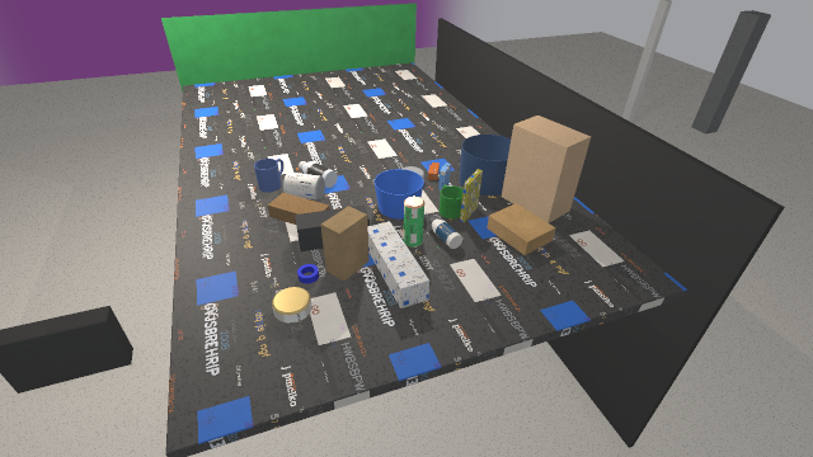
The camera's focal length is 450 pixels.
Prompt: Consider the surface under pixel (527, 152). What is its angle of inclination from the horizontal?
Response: 90°

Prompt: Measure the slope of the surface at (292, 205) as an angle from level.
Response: 2°

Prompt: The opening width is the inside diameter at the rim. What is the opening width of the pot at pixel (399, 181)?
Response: 0.140 m

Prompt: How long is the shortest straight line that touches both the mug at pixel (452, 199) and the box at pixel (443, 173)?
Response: 0.040 m

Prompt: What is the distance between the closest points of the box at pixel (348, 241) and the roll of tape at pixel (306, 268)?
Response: 0.020 m

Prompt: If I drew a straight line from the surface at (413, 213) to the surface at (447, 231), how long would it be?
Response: 0.120 m

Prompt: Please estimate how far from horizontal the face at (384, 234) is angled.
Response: 0°

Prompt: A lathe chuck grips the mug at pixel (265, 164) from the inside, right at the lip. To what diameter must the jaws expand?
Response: 0.068 m

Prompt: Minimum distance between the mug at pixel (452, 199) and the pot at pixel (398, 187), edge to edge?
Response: 0.051 m

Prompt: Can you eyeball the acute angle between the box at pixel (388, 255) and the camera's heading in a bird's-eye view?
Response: 24°

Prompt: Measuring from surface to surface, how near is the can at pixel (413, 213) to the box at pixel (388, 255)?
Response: 0.028 m

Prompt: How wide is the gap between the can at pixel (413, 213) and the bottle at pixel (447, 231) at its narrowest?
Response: 0.036 m

